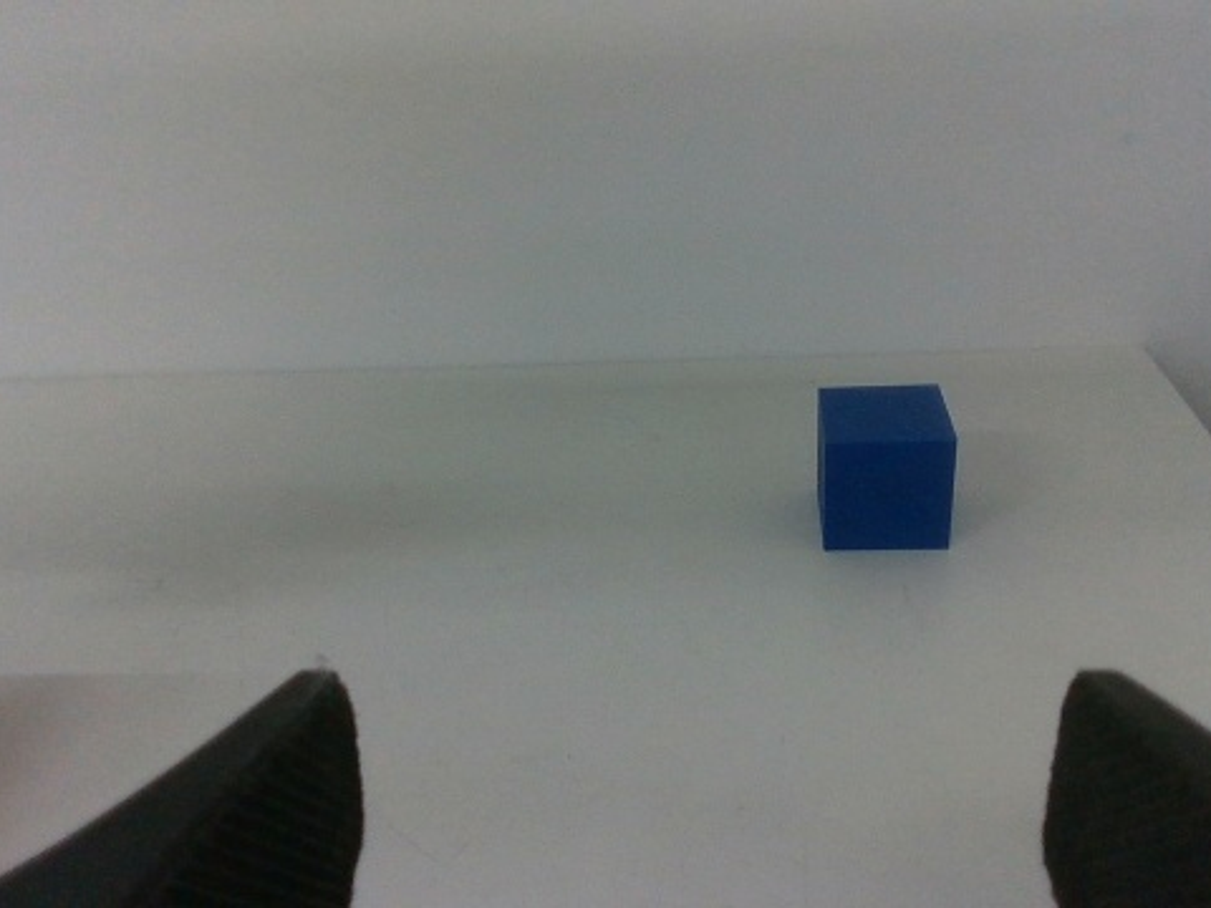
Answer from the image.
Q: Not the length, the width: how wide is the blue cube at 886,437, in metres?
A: About 0.051 m
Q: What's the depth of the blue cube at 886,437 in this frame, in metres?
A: About 0.431 m
